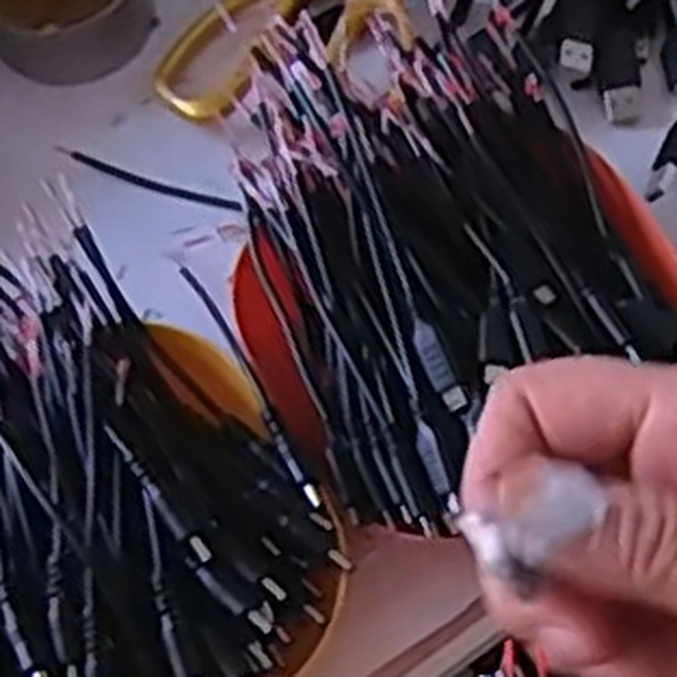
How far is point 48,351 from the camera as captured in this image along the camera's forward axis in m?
0.402

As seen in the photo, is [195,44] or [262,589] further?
[195,44]

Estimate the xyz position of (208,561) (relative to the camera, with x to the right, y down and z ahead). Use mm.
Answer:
(-36, 62, 361)

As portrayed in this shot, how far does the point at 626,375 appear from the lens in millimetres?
258

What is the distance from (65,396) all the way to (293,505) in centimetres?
7.3

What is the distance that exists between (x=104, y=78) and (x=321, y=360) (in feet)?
0.580

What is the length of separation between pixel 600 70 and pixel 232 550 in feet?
0.786

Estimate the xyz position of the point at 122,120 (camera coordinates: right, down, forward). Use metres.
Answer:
(-0.080, -0.081, 0.511)

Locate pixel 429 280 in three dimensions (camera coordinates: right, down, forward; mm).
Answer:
(28, -18, 401)

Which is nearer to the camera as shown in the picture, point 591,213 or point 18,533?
point 18,533

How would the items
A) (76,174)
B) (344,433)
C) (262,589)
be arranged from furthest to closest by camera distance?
1. (76,174)
2. (344,433)
3. (262,589)

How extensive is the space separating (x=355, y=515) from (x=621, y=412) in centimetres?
14.6

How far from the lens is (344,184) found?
42.0cm

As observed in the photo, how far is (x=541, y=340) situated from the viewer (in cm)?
38.8

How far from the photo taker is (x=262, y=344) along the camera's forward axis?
41.8cm

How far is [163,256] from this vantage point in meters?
0.475

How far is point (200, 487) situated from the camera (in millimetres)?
382

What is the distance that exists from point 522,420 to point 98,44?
319 mm

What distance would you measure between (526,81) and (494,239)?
0.062 metres

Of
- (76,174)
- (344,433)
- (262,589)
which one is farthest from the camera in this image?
(76,174)

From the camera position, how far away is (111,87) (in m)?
0.523

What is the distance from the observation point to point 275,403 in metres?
0.406

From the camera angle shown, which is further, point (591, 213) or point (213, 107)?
point (213, 107)
